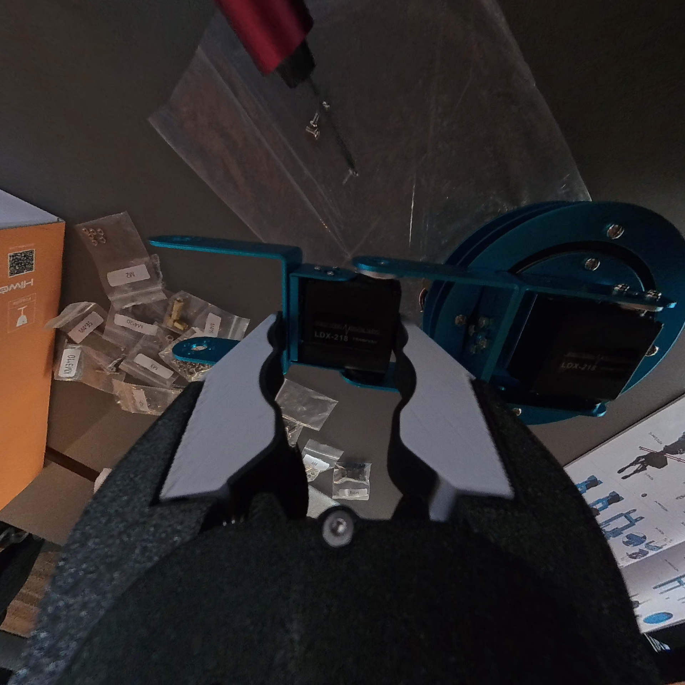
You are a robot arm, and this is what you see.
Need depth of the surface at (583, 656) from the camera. 39 millimeters, roughly.
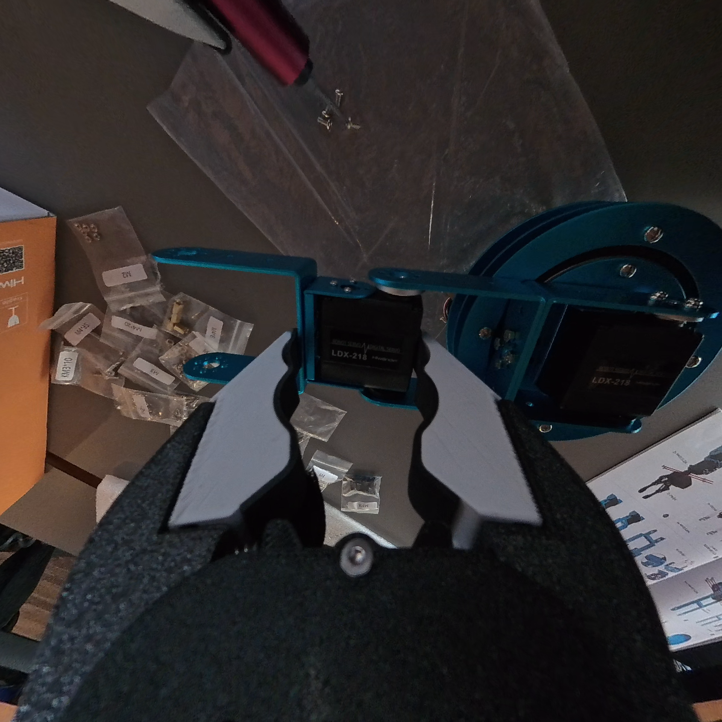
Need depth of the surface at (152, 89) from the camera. 162 millimeters, roughly.
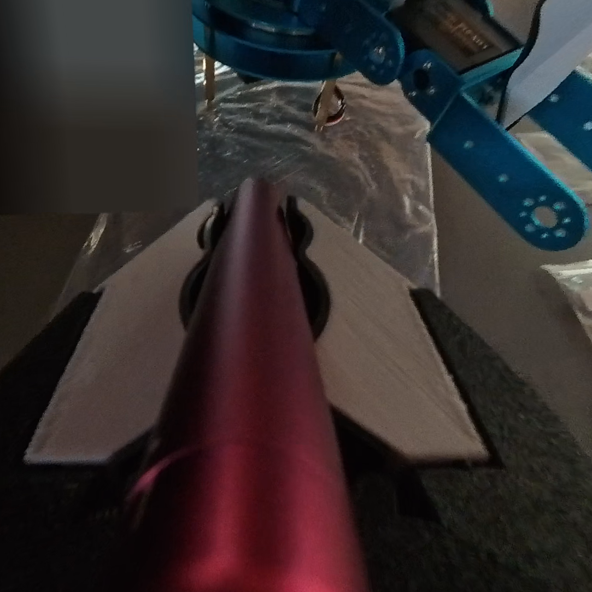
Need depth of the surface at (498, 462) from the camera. 68 millimeters, roughly.
